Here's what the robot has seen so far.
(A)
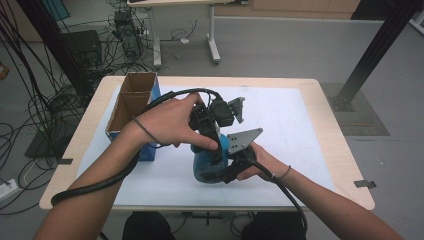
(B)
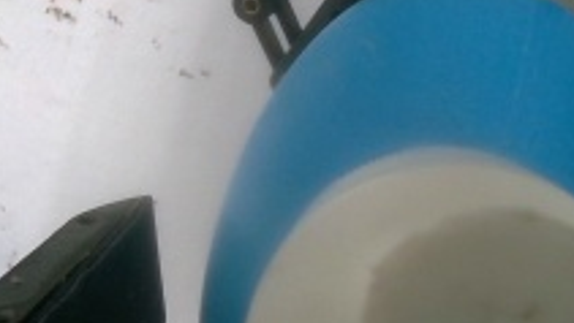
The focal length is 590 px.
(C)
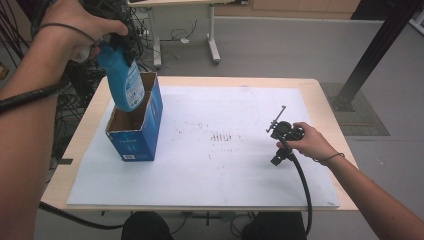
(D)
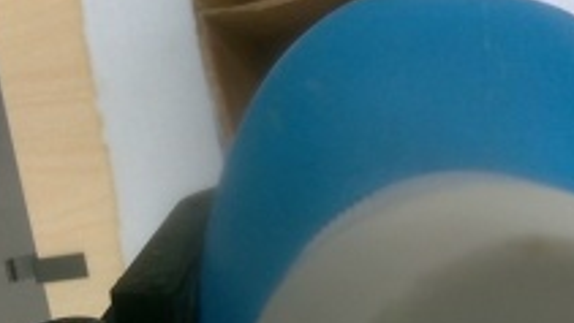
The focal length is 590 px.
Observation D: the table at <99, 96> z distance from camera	47 centimeters
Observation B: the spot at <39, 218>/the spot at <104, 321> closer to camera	The spot at <104, 321>
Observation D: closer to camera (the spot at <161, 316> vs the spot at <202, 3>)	The spot at <161, 316>
